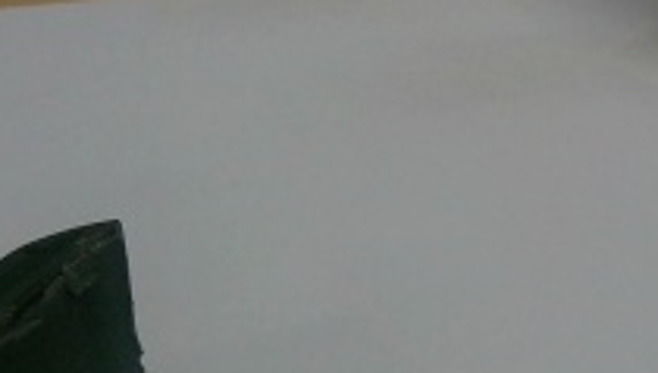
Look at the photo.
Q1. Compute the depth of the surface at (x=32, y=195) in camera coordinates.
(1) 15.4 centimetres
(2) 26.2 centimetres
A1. 2

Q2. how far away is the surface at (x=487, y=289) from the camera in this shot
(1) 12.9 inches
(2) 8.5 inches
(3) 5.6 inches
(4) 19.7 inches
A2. 2

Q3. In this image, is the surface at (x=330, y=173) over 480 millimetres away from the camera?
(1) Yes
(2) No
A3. 2

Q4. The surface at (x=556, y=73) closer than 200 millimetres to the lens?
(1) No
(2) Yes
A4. 1

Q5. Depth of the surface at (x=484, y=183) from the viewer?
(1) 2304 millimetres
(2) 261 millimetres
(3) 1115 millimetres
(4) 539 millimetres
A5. 2

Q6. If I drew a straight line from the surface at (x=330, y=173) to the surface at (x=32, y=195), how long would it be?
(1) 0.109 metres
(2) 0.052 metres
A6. 1

